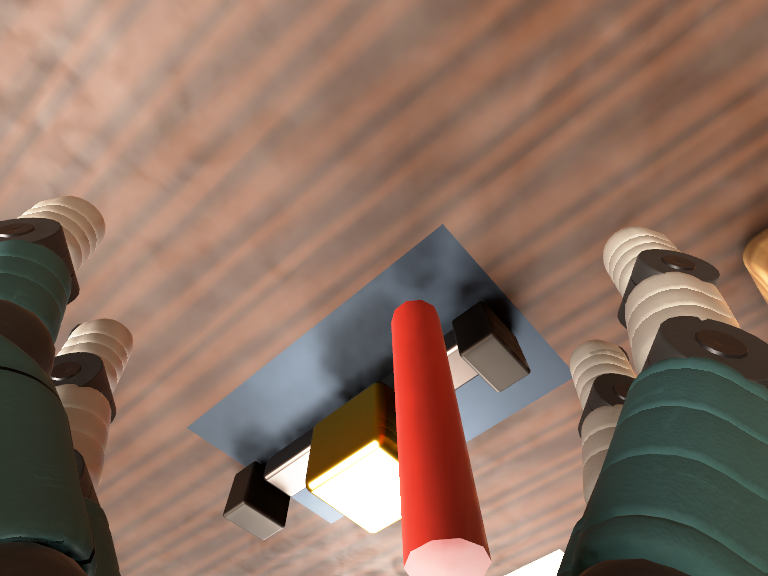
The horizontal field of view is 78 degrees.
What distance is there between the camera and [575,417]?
0.28 m

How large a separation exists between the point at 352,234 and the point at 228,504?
0.18m

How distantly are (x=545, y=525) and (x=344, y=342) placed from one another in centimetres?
20.3

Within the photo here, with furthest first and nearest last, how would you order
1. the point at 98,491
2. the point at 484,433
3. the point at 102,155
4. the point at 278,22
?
the point at 98,491 → the point at 484,433 → the point at 102,155 → the point at 278,22

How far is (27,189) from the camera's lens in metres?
0.21

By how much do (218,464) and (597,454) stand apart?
250 mm

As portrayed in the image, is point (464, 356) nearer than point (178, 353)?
Yes

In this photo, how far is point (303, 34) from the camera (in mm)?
181

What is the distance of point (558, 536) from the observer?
33.4 cm

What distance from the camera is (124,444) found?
0.28 m

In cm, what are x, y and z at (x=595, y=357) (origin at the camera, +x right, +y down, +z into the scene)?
(6.1, 2.0, 13.7)

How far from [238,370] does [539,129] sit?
0.19 meters

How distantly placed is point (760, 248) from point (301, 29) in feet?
0.72

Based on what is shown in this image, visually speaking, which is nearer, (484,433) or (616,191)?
(616,191)

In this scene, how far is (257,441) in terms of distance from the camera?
0.28 m

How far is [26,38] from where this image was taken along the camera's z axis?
0.593 ft

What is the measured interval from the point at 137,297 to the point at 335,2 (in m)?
0.16

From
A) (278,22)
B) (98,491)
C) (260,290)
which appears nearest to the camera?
(278,22)

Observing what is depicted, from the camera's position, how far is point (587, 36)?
18.3cm

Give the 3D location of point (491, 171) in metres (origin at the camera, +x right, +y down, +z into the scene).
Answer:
(0.047, -0.051, 0.208)

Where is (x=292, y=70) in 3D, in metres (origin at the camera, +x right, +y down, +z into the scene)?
(-0.036, -0.085, 0.187)

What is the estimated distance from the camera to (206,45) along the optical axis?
0.18 meters

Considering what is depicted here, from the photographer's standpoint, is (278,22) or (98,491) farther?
(98,491)
